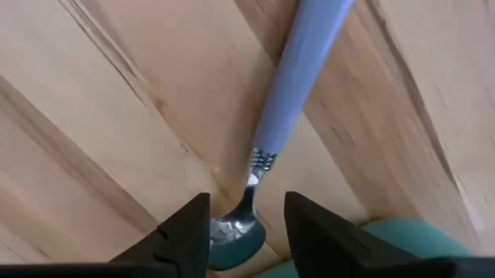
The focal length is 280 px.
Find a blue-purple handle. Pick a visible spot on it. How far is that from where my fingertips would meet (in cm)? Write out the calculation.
Where the fingertips would meet: at (250, 204), depth ~ 10.9 cm
Blue-purple handle: at (320, 16), depth ~ 9.6 cm
Forward = object depth - fingertip depth = 9.6 - 10.9 = -1.3 cm
Right of the fingertips ~ 2.3 cm
Down from the fingertips ~ -6.6 cm
Distance = sqrt(forward**2 + right**2 + down**2) = sqrt((-1.3)**2 + 2.3**2 + (-6.6)**2) = 7.1 cm
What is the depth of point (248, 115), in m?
0.119
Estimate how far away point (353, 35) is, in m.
0.105
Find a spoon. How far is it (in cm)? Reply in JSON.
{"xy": [238, 233], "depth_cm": 14.4}
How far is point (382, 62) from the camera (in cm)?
11.0
